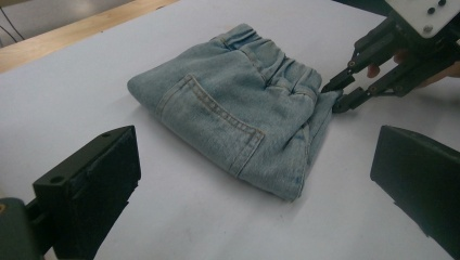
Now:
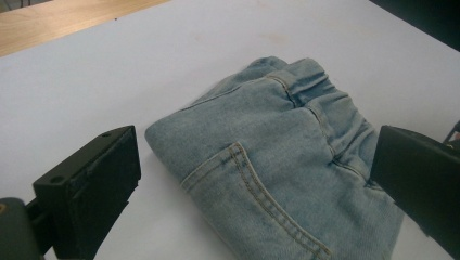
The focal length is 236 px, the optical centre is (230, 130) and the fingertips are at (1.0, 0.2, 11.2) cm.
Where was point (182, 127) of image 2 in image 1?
[152, 74]
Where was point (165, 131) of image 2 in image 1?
[140, 79]
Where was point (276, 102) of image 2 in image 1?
[216, 50]
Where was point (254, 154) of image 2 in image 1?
[202, 80]
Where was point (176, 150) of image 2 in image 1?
[149, 88]
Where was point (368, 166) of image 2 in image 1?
[291, 82]
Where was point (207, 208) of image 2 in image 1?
[174, 120]
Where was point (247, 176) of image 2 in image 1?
[196, 89]
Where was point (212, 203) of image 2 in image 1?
[176, 114]
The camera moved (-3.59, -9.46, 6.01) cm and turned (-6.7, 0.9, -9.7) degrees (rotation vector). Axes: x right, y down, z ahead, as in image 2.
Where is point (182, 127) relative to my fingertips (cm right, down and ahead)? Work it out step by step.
Same point in image 1: (152, 74)
Lens distortion: small
Without the rotation = (152, 74) rotated by (6.7, -0.9, 9.7) degrees = (158, 30)
Parallax in y = 30 − 127 = -97 px
Pixels from centre = 30 − 130 = -100 px
Depth = (focal length × move down − pixels from centre × move ahead) / parallax = (236 × (-9.46) − (-100) × 6.01) / (-97) = (-2232.56 − (-601)) / (-97) = -1631.56 / (-97) = 16.8 cm
Right of the camera = (x − centre x) × depth / focal length = (182 − 230) × 16.8 / 236 = -3.4 cm
Down from the camera = (y − centre y) × depth / focal length = (127 − 130) × 16.8 / 236 = -0.2 cm
From the fingertips = (right, down, depth) − fingertips = (-3.4, -0.2, 16.8) − (1.0, 0.2, 11.2) = (-4.4, -0.4, 5.6) cm
Would the fingertips close on that exact spot? no
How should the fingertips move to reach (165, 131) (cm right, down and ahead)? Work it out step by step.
Same point in image 1: (140, 79)
Lens distortion: small
Without the rotation = (140, 79) rotated by (6.7, -0.9, 9.7) degrees = (145, 33)
Parallax in y = 33 − 131 = -98 px
Pixels from centre = 33 − 130 = -97 px
Depth = (focal length × move down − pixels from centre × move ahead) / parallax = (236 × (-9.46) − (-97) × 6.01) / (-98) = (-2232.56 − (-582.97)) / (-98) = -1649.59 / (-98) = 16.8 cm
Right of the camera = (x − centre x) × depth / focal length = (165 − 230) × 16.8 / 236 = -4.6 cm
Down from the camera = (y − centre y) × depth / focal length = (131 − 130) × 16.8 / 236 = 0.1 cm
From the fingertips = (right, down, depth) − fingertips = (-4.6, 0.1, 16.8) − (1.0, 0.2, 11.2) = (-5.6, -0.1, 5.6) cm
Would the fingertips close on that exact spot? no
